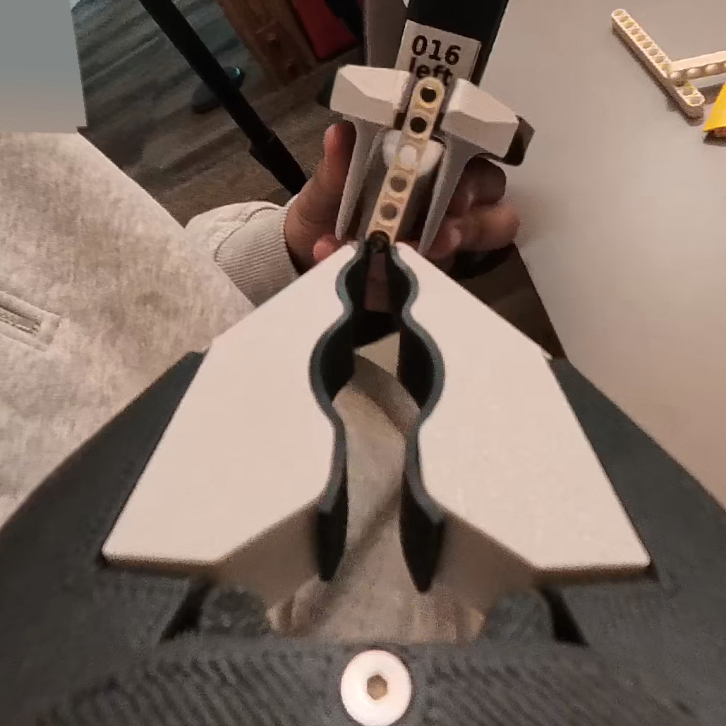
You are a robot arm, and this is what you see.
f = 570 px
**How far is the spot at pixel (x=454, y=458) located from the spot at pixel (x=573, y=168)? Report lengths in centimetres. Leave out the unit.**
25.8

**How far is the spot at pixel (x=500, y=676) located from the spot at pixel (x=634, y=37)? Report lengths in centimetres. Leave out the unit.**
35.2

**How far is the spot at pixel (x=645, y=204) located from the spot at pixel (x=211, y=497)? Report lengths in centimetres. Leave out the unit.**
25.5

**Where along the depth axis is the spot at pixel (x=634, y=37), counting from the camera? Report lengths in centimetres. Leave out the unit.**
29.7

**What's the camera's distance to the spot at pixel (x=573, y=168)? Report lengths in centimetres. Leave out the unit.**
28.6

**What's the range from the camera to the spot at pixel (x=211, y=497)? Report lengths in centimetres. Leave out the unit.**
7.4

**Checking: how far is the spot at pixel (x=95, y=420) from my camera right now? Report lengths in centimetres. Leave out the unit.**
20.7

